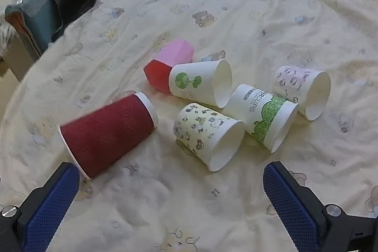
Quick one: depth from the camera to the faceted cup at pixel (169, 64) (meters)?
0.352 m.
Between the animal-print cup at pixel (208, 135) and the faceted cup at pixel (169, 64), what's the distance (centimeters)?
15.3 cm.
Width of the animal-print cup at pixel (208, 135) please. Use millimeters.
58 mm.
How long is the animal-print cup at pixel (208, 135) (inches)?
3.4 in.
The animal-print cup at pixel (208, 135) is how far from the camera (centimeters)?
24.1 cm.
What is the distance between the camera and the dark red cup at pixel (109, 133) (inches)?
10.8 in.
